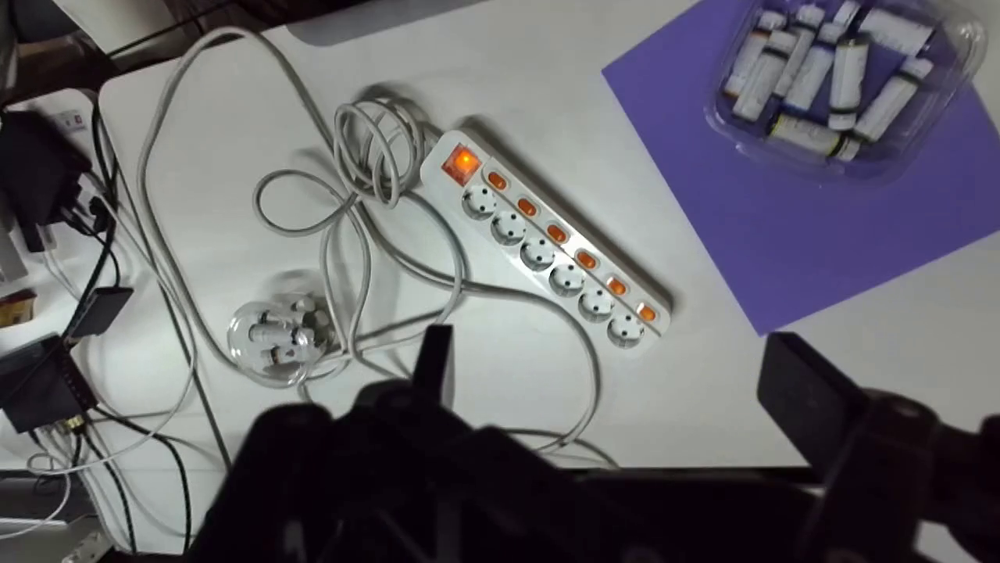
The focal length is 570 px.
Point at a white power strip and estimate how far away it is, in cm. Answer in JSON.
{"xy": [477, 190], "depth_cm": 61.2}
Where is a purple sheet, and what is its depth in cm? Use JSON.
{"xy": [807, 243], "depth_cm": 57.7}
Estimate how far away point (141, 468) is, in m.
0.96
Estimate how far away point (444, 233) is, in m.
0.67
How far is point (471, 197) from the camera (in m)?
0.62
